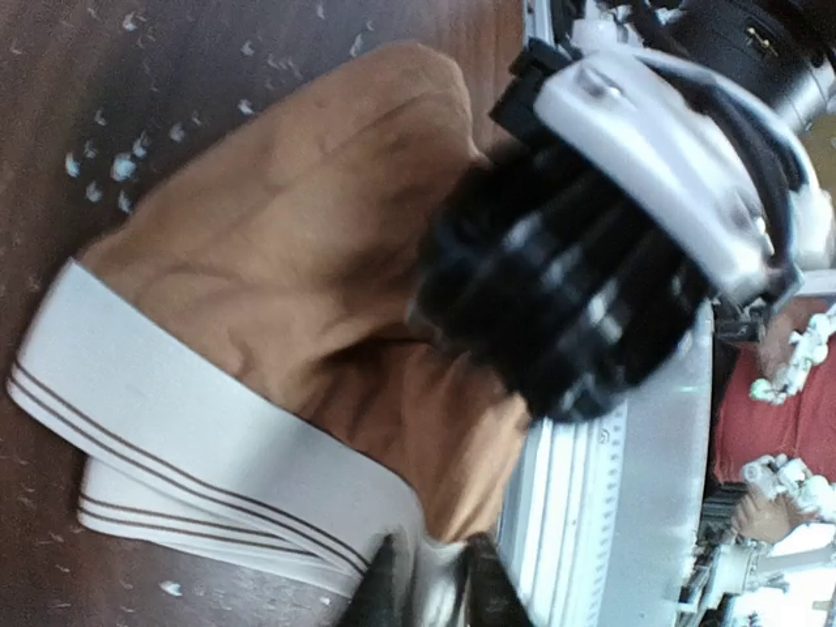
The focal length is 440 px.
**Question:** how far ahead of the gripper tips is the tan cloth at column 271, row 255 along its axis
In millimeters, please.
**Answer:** 49

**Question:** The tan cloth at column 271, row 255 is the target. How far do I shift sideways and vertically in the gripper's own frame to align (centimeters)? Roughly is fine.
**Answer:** left: 5 / up: 6

